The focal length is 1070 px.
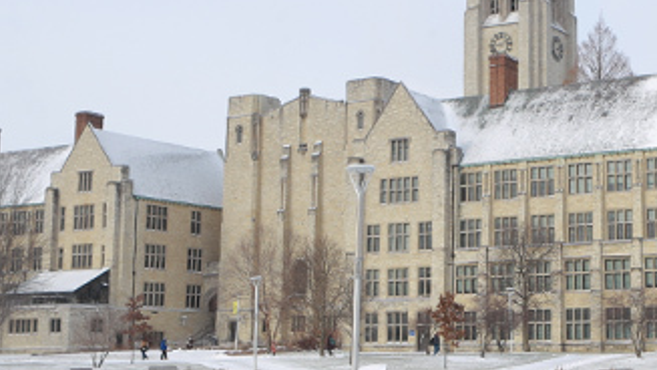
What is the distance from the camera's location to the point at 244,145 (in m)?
81.6

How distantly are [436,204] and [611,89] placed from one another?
13.3 metres

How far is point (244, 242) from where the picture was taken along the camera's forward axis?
78575 millimetres

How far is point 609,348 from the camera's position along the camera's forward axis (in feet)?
193

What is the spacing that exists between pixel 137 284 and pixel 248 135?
13.5 m

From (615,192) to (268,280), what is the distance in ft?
80.7

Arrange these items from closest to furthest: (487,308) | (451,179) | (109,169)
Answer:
1. (487,308)
2. (451,179)
3. (109,169)

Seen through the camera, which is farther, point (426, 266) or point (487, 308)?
point (426, 266)

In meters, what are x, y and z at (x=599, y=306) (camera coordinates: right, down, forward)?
(15.68, 7.05, 60.42)

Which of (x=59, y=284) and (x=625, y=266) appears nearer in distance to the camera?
(x=625, y=266)

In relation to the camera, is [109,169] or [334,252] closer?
[334,252]

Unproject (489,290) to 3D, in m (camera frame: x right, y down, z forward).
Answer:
(9.20, 6.05, 60.64)

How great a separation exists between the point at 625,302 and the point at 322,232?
934 inches

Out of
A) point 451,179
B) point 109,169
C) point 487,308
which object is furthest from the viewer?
point 109,169

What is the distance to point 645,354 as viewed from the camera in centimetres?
5105

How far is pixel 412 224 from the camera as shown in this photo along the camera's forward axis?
229ft

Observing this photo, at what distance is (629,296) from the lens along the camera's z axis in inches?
2251

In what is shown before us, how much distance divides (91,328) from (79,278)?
25.3ft

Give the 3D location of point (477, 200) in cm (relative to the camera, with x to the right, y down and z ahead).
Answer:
(947, 95, 6767)

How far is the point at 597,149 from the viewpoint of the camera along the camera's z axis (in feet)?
206

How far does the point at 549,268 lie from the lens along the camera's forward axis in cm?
6296

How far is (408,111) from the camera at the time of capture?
7103cm

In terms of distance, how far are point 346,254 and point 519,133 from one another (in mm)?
14149
